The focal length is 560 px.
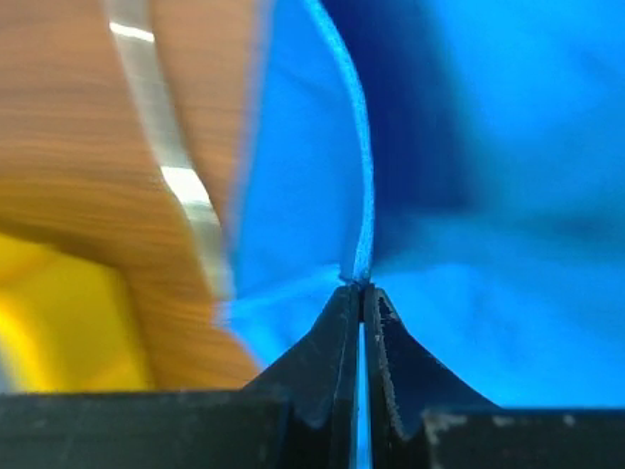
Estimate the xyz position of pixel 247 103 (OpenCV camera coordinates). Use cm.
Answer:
(-2.2, -4.6, 19.9)

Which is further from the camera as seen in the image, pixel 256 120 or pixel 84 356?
pixel 84 356

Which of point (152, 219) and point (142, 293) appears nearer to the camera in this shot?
point (152, 219)

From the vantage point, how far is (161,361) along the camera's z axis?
0.314m

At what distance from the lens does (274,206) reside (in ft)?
0.679

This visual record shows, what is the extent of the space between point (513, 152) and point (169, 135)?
5.59 inches

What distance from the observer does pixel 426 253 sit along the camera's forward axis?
164mm

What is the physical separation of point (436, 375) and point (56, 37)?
0.224 meters

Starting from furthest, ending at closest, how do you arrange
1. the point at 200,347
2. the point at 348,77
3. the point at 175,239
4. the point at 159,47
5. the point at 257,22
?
the point at 200,347, the point at 175,239, the point at 159,47, the point at 257,22, the point at 348,77

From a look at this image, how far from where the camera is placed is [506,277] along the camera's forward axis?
0.152 meters

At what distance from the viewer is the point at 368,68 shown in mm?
160

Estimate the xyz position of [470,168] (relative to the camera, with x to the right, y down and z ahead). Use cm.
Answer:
(4.3, -1.8, 14.9)

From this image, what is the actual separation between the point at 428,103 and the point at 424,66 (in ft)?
0.034

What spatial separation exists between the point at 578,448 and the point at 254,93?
17.9cm

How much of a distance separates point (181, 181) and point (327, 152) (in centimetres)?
8.6

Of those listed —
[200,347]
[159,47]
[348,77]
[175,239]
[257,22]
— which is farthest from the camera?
[200,347]

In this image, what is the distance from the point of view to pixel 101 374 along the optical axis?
28.5 centimetres

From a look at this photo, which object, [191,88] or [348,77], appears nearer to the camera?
[348,77]

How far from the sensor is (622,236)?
0.426 feet

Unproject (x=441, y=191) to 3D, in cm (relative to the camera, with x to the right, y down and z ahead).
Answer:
(3.8, -1.3, 16.1)

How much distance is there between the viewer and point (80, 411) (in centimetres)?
3.5

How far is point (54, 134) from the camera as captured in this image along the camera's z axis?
0.271m

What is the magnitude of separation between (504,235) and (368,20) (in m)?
0.072
